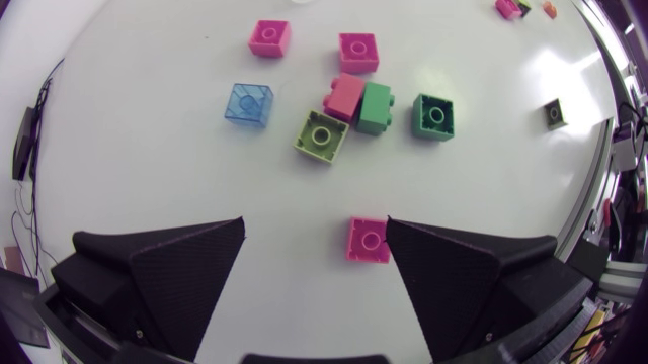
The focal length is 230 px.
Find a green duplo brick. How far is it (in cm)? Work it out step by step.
Position in the image: (375, 121)
Edges: (361, 106), (389, 112)
Span in the image = sqrt((389 - 361)^2 + (112 - 106)^2) = 29 px
True span: about 2.1 cm
Depth = focal length * true span / span in the image = 230 * 2.1 / 29 = 16.7 cm
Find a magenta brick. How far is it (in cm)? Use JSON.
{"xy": [268, 40], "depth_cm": 18.5}
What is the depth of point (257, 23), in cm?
18.4
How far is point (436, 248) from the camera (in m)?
0.064
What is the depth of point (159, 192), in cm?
19.3
